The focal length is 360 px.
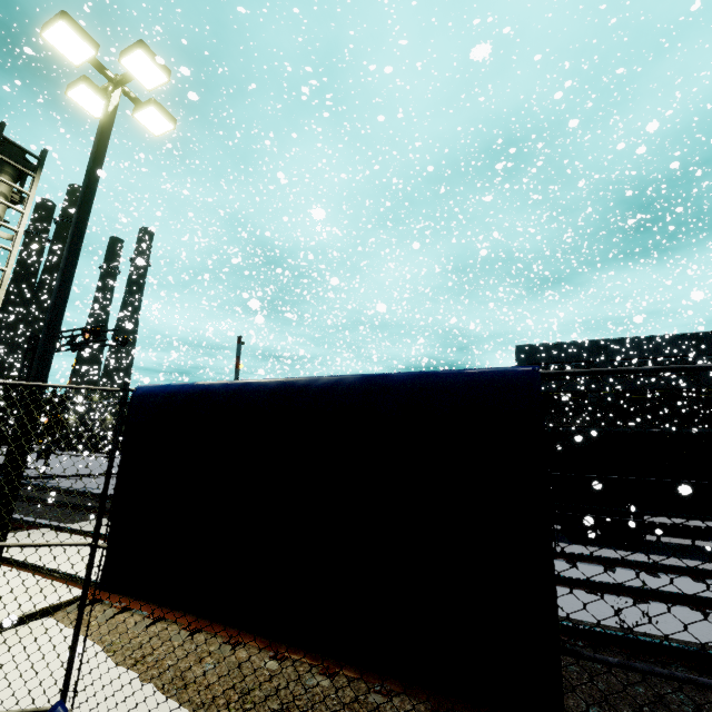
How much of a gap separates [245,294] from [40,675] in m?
6.38

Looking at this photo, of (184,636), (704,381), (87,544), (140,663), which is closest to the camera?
(87,544)

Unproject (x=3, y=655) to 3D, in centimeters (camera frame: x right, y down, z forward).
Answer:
(-426, 363, 431)

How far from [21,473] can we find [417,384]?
263 inches

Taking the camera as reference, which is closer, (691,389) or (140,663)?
(140,663)

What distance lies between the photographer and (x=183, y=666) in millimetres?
4141

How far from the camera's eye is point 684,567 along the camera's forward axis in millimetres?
7766

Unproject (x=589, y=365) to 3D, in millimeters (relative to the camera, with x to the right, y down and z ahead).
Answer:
(25431, 1032, 38844)

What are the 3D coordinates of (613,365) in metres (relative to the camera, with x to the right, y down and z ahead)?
(27.45, 1.01, 37.94)

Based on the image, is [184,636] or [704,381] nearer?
[184,636]

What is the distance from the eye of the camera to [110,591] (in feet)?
10.5

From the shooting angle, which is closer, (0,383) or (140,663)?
(0,383)

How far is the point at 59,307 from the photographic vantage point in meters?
6.25

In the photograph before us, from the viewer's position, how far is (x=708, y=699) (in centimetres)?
382

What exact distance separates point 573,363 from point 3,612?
45.1 meters

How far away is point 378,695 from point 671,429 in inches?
522

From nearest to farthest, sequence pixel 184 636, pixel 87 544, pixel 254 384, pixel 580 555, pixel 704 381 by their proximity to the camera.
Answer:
pixel 254 384
pixel 87 544
pixel 184 636
pixel 580 555
pixel 704 381

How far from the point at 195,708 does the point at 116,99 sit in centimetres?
1028

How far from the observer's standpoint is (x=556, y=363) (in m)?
40.1

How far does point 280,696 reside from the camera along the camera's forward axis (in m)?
3.66

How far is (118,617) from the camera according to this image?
519 cm

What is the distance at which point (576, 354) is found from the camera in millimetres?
39469

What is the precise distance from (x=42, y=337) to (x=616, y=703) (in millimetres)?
9279
